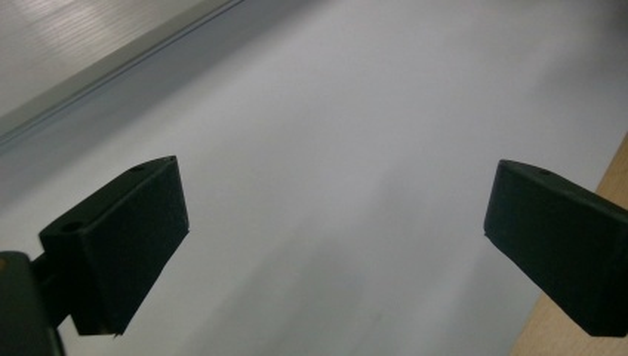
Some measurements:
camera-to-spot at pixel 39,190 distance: 161 mm
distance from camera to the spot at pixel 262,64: 204 mm
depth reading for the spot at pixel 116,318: 65 mm
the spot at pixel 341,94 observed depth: 191 mm
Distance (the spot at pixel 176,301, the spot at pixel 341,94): 137 mm
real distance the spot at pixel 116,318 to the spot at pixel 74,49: 195 mm
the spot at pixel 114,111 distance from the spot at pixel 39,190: 56 mm
